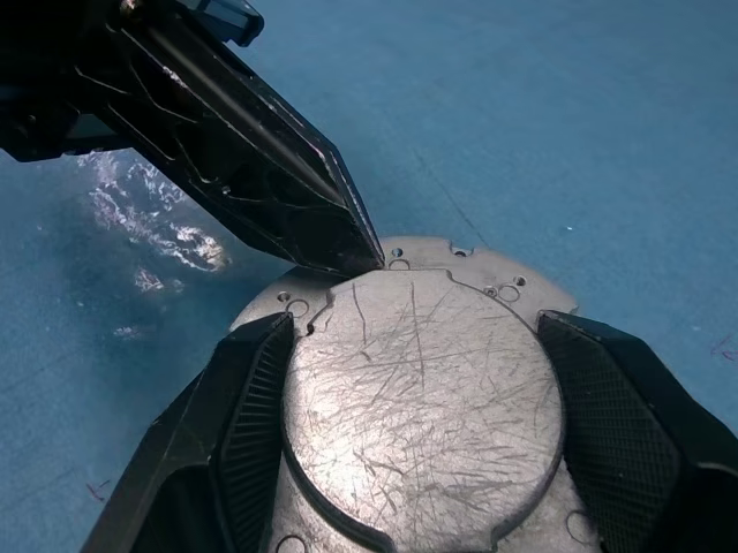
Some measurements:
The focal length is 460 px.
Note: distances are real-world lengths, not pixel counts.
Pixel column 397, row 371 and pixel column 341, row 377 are 0.4 inches apart.
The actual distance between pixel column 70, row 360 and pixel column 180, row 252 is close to 1.9 inches.
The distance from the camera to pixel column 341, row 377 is 3.5 inches.
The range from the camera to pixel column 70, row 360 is 5.6 inches.
